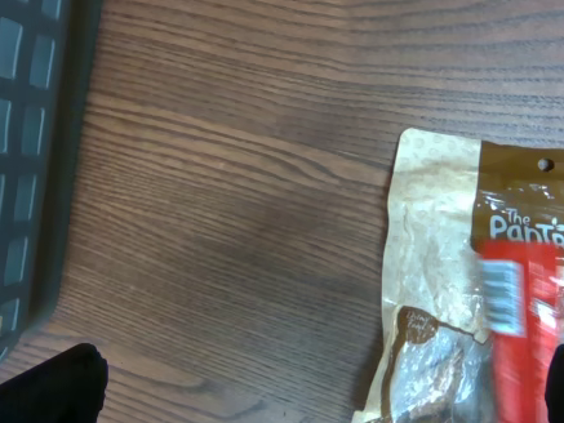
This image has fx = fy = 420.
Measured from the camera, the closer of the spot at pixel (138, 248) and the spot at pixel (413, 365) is the spot at pixel (413, 365).
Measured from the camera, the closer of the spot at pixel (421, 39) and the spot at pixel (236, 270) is the spot at pixel (421, 39).
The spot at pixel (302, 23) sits 25 cm from the camera.
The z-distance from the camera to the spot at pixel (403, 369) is 23 cm.
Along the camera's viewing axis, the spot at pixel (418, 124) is 23 cm out.
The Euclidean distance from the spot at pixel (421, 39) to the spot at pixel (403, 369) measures 19 cm.
